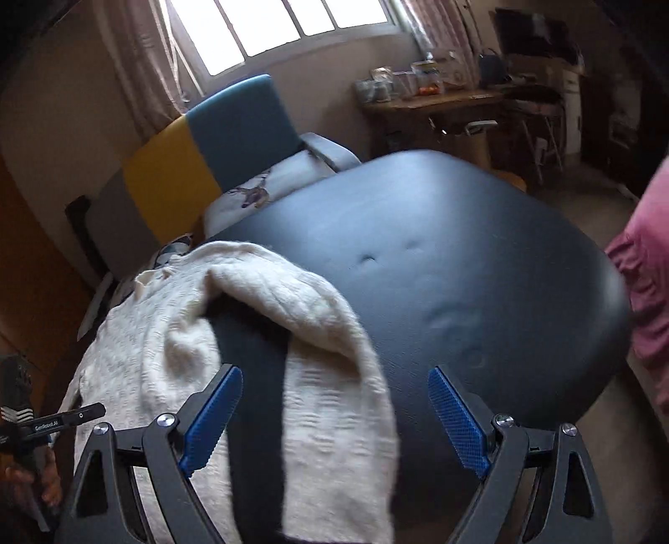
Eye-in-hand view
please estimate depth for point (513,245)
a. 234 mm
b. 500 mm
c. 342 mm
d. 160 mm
a. 234 mm
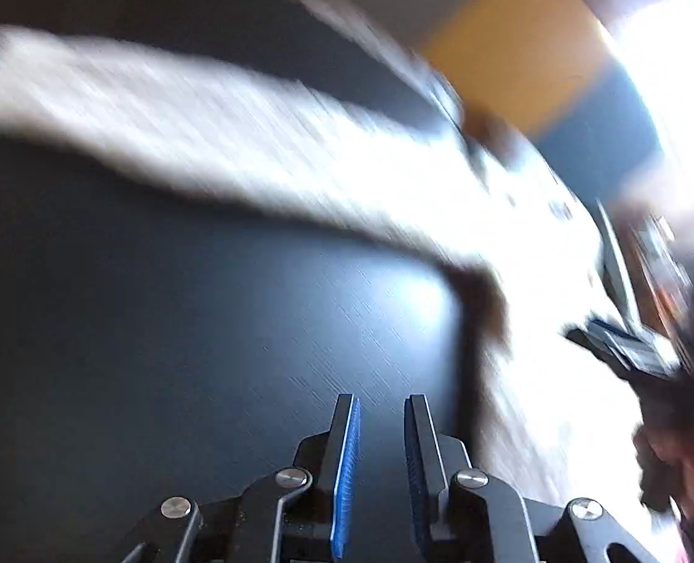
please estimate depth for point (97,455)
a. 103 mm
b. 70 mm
a. 103 mm
